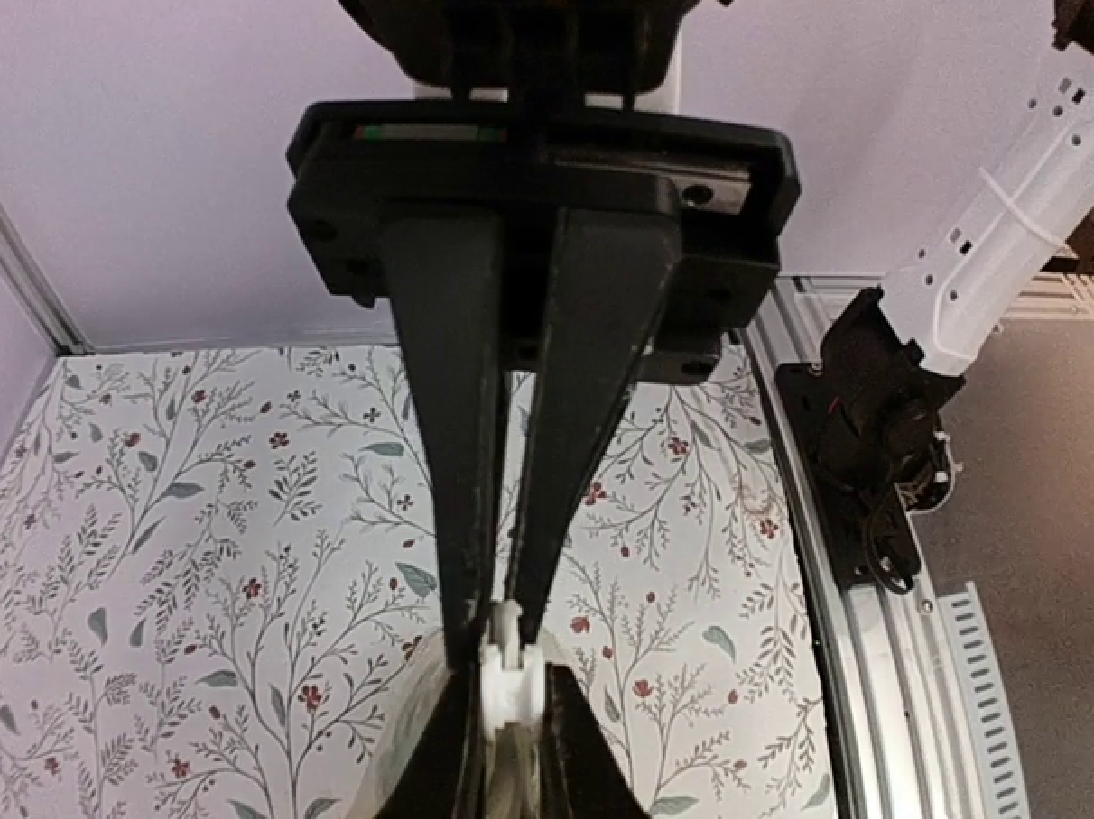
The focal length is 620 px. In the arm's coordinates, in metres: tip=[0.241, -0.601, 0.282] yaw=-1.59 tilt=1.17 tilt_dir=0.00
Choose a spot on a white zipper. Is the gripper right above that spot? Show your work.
White zipper: at (506, 661)
Going straight down, the gripper lands at: (512, 689)
Offset right in the image: about -0.001 m
Offset up in the image: about 0.002 m
Image right, in the arm's axes = (cos(yaw), sin(yaw)) = (cos(-1.59), sin(-1.59)) = (-0.019, -1.000)
Image up, in the arm's axes = (-sin(yaw), cos(yaw)) = (1.000, -0.019)
Move = offset right * image right + offset up * image up = -0.001 * (-0.019, -1.000) + 0.002 * (1.000, -0.019) = (0.002, 0.001) m
New position = tip + move = (0.241, -0.601) + (0.002, 0.001) = (0.243, -0.600) m
Length of the move = sqrt(0.002^2 + 0.001^2) = 0.002 m
Lined up (within 0.02 m)? 0.002 < 0.02, so yes
